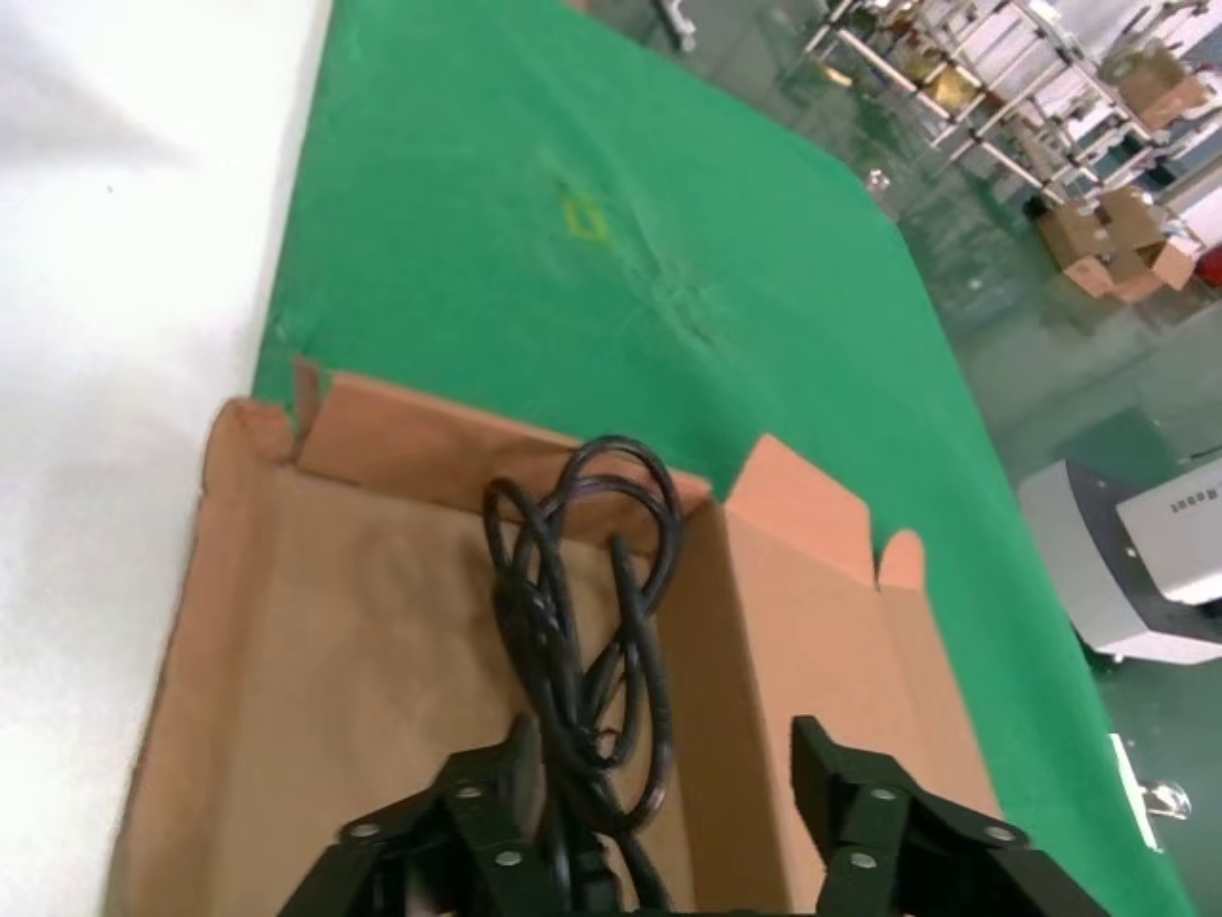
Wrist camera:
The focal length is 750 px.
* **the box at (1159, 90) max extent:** 0.3 m
